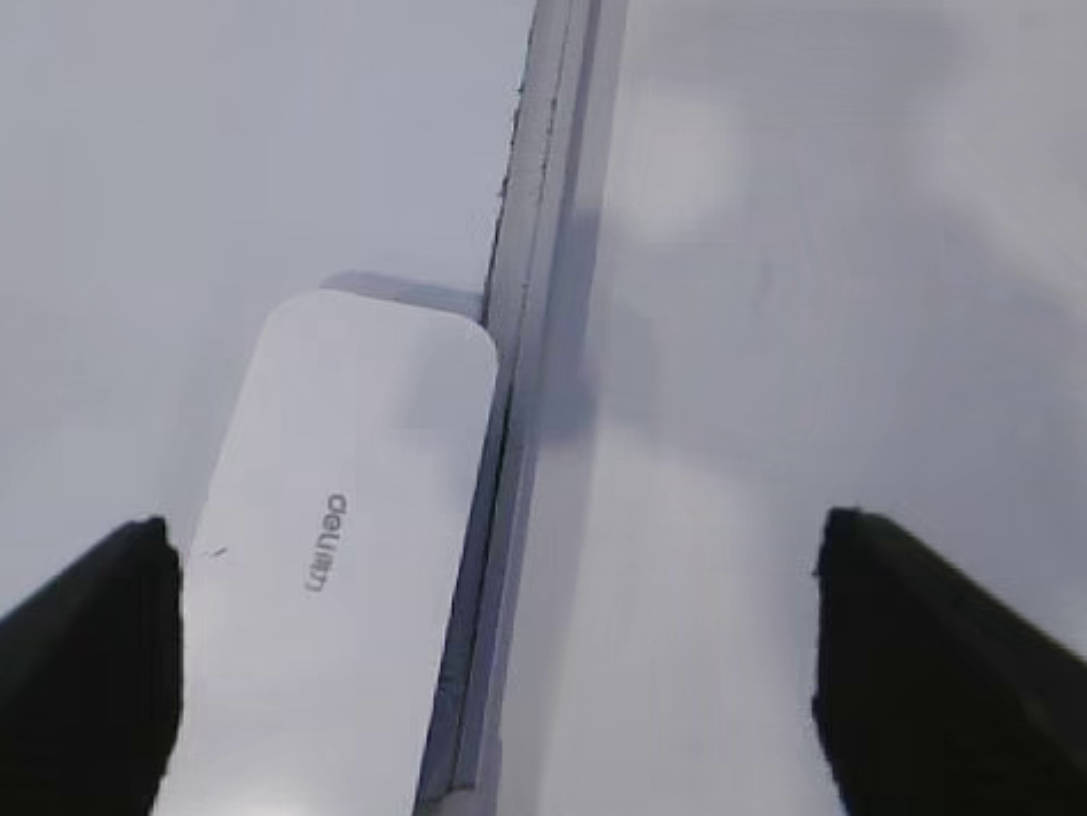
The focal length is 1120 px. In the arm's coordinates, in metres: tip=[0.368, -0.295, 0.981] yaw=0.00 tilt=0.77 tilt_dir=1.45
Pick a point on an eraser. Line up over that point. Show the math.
Eraser: pixel (335, 578)
Spot straight below the gripper: (415, 667)
Offset right in the picture ≈ -0.019 m
Offset up in the picture ≈ 0.019 m
Picture right, in the arm's axes = (cos(yaw), sin(yaw)) = (cos(0.00), sin(0.00)) = (1.000, 0.000)
Picture up, in the arm's axes = (-sin(yaw), cos(yaw)) = (0.000, 1.000)
Move = offset right * picture right + offset up * picture up = -0.019 * (1.000, 0.000) + 0.019 * (0.000, 1.000) = (-0.019, 0.019) m
Goal = tip + move = (0.368, -0.295) + (-0.019, 0.019) = (0.349, -0.276) m
Length of the move = sqrt((-0.019)^2 + 0.019^2) = 0.027 m
Lined up to begin with (within 0.02 m)? 0.027 >= 0.02, so no
